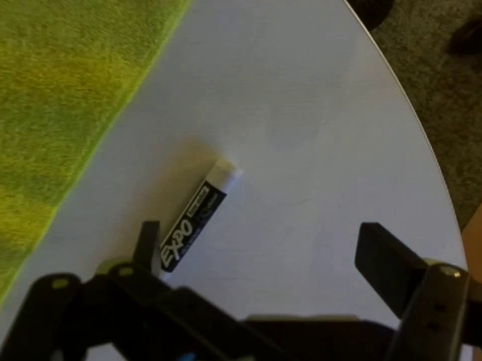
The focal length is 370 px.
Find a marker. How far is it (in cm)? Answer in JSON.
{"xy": [197, 216], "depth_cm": 23.8}
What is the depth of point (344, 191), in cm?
26.8
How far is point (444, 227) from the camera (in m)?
0.286
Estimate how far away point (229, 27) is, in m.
0.215
